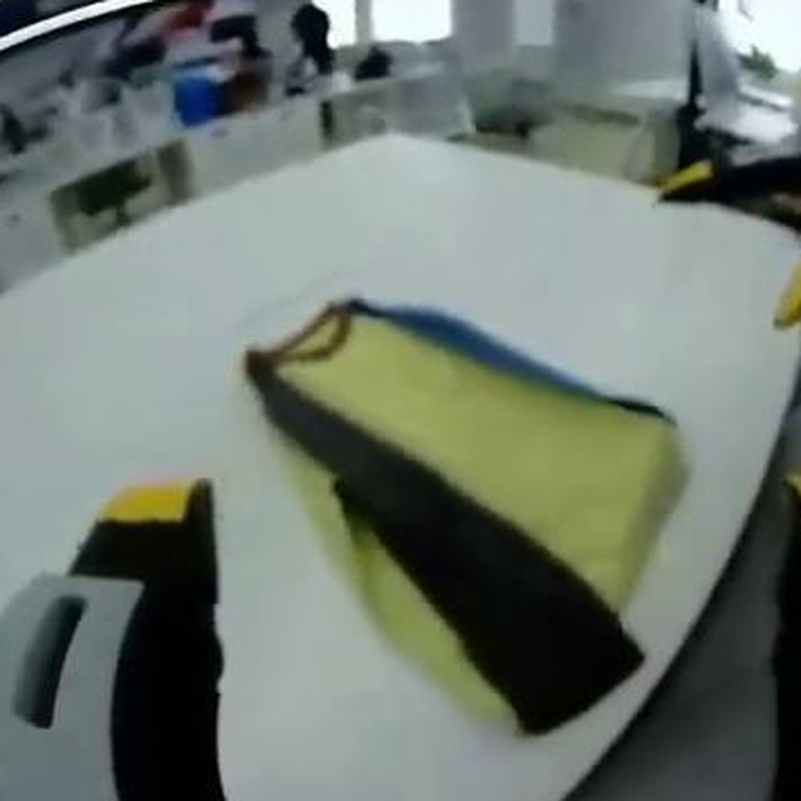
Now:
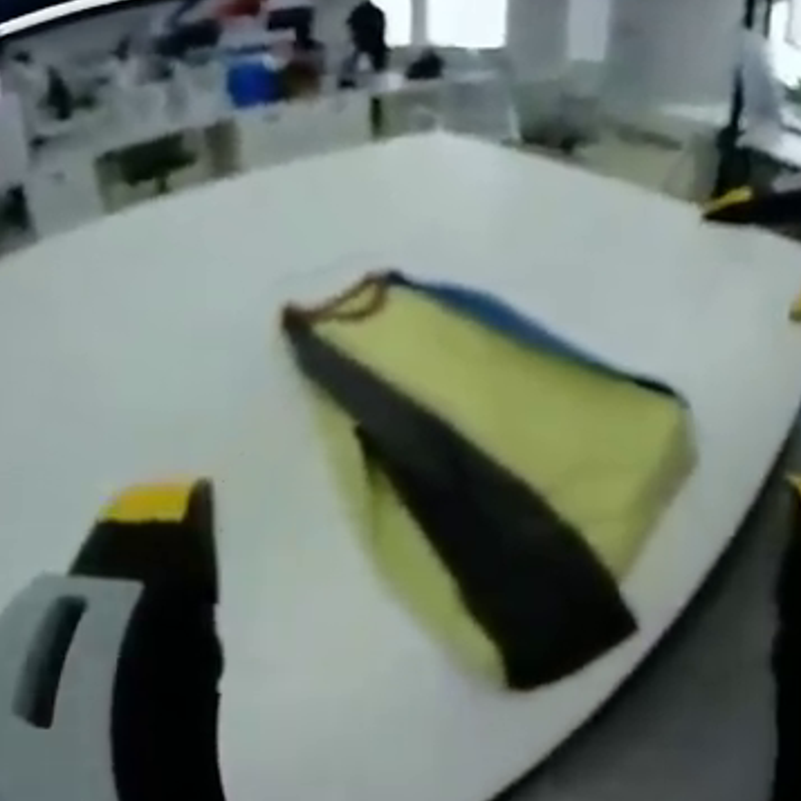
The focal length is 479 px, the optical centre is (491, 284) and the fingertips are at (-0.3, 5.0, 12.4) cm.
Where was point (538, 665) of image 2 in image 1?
[548, 708]
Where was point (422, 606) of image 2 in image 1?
[426, 662]
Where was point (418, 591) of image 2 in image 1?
[420, 647]
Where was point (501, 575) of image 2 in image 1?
[502, 625]
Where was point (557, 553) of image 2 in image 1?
[554, 594]
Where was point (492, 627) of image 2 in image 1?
[498, 678]
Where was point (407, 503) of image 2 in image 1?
[396, 558]
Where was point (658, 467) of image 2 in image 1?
[649, 494]
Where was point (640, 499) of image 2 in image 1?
[633, 530]
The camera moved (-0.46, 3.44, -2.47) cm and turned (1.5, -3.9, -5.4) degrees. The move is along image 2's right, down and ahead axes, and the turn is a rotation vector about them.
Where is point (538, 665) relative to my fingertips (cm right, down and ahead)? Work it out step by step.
Match in image 1: (548, 708)
Lens distortion: too large to triangulate
Depth by eye ~ 20.2 cm
Right of the camera ~ 2.6 cm
Down from the camera ~ 21.2 cm
From the fingertips = (right, down, depth) - fingertips = (2.6, 21.2, 20.2) - (-0.3, 5.0, 12.4) = (2.9, 16.2, 7.8) cm
If I closed now, would that point be between the fingertips? no
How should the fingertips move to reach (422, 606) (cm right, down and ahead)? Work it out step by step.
Match in image 1: (426, 662)
Lens distortion: too large to triangulate
Depth by eye ~ 24.3 cm
Right of the camera ~ -4.2 cm
Down from the camera ~ 19.8 cm
From the fingertips = (right, down, depth) - fingertips = (-4.2, 19.8, 24.3) - (-0.3, 5.0, 12.4) = (-3.9, 14.8, 11.9) cm
If I closed now, would that point be between the fingertips? no
